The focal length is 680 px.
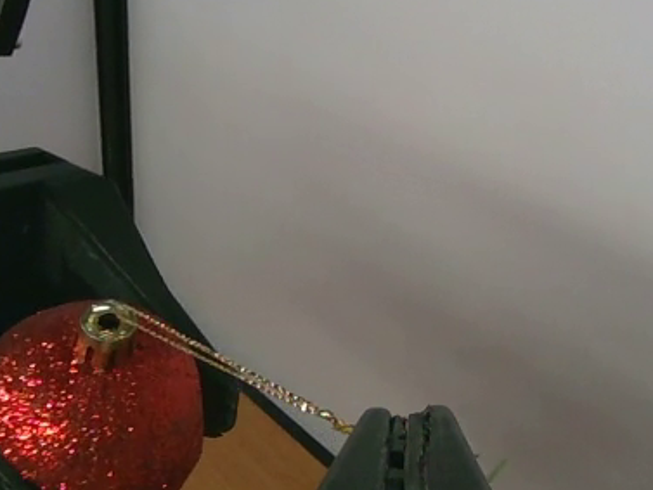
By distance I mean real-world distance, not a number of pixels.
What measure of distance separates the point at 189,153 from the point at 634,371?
54.0 centimetres

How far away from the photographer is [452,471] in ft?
0.239

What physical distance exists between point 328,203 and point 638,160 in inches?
12.06

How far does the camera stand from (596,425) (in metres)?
0.494

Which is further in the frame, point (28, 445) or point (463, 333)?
point (463, 333)

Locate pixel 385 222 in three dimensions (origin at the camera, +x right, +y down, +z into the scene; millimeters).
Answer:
(53, -20, 595)

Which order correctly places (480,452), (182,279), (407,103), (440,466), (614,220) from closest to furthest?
(440,466)
(614,220)
(407,103)
(480,452)
(182,279)

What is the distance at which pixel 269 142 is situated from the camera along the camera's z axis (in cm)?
68.4

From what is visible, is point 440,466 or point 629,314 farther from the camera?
point 629,314

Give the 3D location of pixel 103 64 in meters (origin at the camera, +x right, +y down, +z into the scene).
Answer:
(-0.267, -0.218, 0.837)

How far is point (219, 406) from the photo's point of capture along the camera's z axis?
0.167 metres

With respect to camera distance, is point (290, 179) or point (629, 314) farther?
point (290, 179)

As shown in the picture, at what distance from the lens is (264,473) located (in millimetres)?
727

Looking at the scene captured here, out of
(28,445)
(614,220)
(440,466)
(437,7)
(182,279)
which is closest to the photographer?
(440,466)

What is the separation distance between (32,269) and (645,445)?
0.434 metres

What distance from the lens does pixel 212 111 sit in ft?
2.431

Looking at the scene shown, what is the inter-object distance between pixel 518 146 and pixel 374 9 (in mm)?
165

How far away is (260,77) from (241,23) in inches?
2.17

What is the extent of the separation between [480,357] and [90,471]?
1.528 ft

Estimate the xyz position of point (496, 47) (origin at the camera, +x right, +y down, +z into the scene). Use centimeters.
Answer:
(12.0, -13.9, 46.2)

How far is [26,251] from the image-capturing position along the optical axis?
194mm

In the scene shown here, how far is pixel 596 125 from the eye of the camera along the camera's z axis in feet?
1.391

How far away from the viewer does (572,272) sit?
0.471 meters
